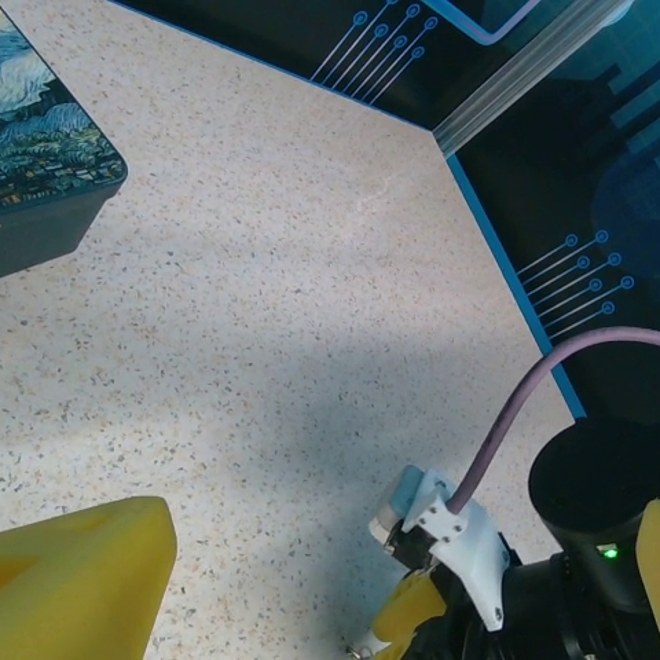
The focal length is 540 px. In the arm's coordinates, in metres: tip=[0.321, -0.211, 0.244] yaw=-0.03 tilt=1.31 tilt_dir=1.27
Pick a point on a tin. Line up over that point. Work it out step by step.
Tin: at (26, 179)
Where the gripper would land: below the image
Offset right in the image: about -0.095 m
Offset up in the image: about 0.176 m
Image right, in the arm's axes = (cos(yaw), sin(yaw)) = (cos(-0.03), sin(-0.03)) = (1.000, -0.030)
Image up, in the arm's axes = (-sin(yaw), cos(yaw)) = (0.030, 1.000)
Move = offset right * image right + offset up * image up = -0.095 * (1.000, -0.030) + 0.176 * (0.030, 1.000) = (-0.090, 0.179) m
Goal = tip + move = (0.321, -0.211) + (-0.090, 0.179) = (0.231, -0.032) m
Length of the move = sqrt((-0.090)^2 + 0.179^2) = 0.200 m
Already lined up (within 0.02 m)? 0.200 >= 0.02, so no
